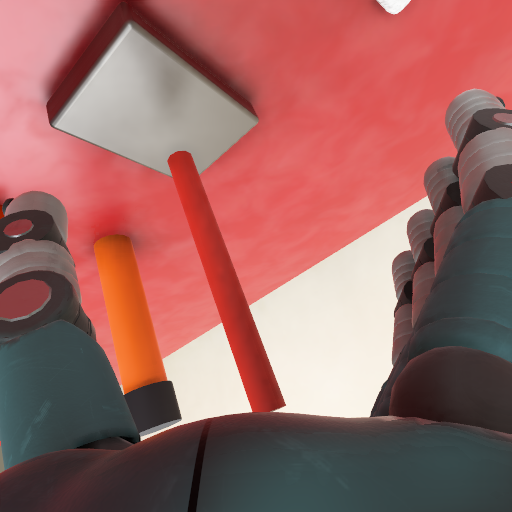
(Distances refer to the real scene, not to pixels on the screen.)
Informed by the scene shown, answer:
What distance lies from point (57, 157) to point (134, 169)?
49 millimetres

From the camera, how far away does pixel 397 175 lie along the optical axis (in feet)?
1.345

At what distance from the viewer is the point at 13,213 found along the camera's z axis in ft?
0.405

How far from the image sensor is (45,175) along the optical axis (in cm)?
23.7

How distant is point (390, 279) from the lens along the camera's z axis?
67.8cm

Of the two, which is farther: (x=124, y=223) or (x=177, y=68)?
(x=124, y=223)

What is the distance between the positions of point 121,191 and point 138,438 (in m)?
0.225

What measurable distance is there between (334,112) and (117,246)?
20.5cm

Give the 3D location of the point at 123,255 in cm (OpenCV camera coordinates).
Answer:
(-11.0, 0.0, 31.1)

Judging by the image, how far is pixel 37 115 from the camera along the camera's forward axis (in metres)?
0.200

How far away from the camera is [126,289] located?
297 mm

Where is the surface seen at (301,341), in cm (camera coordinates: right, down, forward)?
(9.3, 17.4, 76.1)

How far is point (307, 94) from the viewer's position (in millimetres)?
257

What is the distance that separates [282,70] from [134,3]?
0.311 feet

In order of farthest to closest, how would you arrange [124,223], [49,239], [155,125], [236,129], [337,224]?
[337,224], [124,223], [236,129], [155,125], [49,239]

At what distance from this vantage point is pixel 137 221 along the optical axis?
1.029 ft

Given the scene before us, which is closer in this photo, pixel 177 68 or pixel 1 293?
pixel 1 293

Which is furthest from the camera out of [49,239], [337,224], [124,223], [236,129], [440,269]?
[337,224]

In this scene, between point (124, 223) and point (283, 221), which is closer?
point (124, 223)

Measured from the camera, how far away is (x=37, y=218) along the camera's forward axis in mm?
121

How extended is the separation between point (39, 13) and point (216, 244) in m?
0.125

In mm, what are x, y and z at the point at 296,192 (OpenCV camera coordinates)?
(40, -62, 365)

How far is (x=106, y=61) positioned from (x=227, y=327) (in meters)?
0.132
